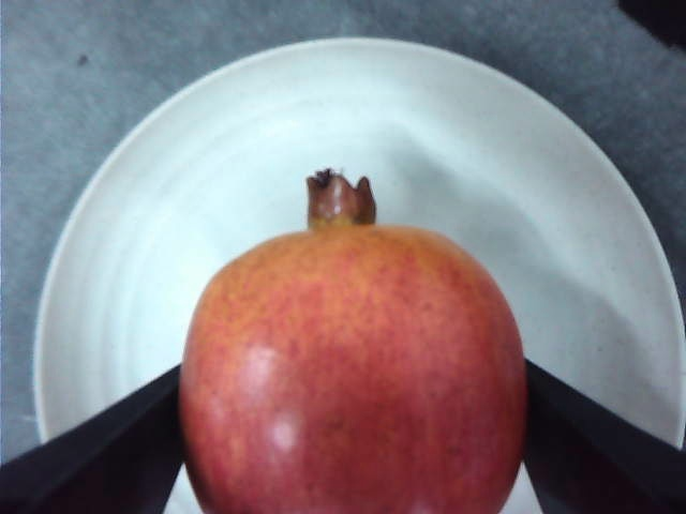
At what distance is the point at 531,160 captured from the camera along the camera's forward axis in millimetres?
156

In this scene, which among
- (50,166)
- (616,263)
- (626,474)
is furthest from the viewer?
(50,166)

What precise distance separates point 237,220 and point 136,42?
0.284 feet

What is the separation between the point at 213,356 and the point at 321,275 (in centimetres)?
2.4

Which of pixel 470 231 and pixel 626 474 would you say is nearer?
pixel 626 474

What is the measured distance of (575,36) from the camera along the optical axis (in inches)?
6.63

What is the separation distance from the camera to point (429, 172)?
0.172 meters

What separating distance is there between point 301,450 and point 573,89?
15.1 cm

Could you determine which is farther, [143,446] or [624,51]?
[624,51]

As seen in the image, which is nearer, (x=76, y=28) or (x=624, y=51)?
(x=624, y=51)

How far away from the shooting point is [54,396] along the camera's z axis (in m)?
0.165

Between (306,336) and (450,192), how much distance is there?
0.347 feet

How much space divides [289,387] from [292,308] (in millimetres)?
13

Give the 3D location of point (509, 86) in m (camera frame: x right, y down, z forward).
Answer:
(0.048, -0.052, 0.148)

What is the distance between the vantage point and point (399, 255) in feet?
0.295

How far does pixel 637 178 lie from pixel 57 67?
0.226 m

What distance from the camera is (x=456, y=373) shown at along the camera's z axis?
82 millimetres

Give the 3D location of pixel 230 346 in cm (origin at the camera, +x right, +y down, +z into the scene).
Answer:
(-2.1, 1.6, 8.4)

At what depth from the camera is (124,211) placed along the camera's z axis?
0.172m

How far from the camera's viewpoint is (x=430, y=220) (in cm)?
17.1

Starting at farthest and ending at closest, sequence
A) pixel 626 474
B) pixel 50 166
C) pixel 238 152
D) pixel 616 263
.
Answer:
1. pixel 50 166
2. pixel 238 152
3. pixel 616 263
4. pixel 626 474

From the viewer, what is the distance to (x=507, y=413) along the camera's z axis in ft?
0.288

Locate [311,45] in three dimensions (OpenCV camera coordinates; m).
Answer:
(-0.013, -0.068, 0.158)
